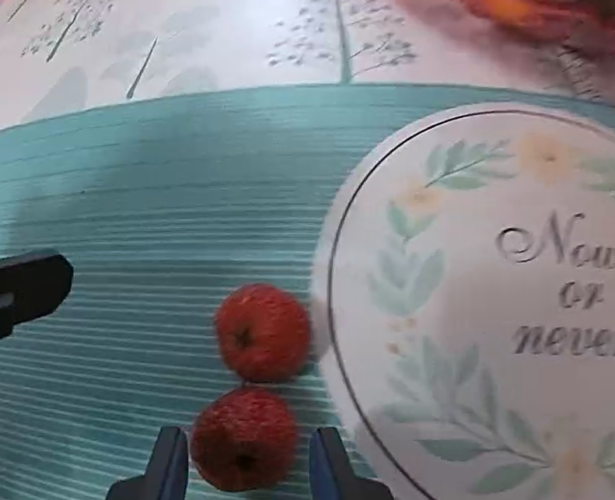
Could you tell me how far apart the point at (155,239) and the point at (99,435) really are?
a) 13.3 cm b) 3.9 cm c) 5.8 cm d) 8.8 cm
d)
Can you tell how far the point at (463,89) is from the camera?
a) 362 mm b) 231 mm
b)
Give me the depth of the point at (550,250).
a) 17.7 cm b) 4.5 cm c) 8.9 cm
a)
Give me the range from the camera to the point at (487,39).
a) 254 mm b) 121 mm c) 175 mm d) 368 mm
a)
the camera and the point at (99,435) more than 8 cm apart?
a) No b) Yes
b)
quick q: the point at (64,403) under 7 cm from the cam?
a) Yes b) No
b)
